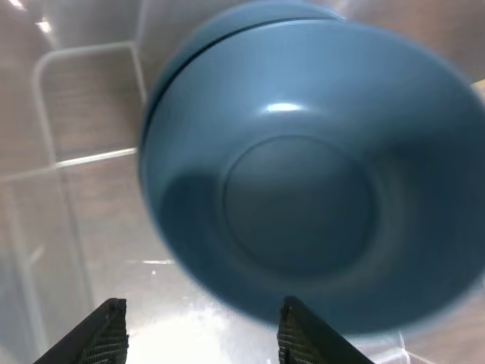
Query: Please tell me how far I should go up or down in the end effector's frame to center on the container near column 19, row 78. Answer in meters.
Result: 0.040 m up
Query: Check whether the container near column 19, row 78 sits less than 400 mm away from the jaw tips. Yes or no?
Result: yes
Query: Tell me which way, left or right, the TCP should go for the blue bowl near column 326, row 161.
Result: right
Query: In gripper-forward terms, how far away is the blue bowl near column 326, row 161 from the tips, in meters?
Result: 0.143 m
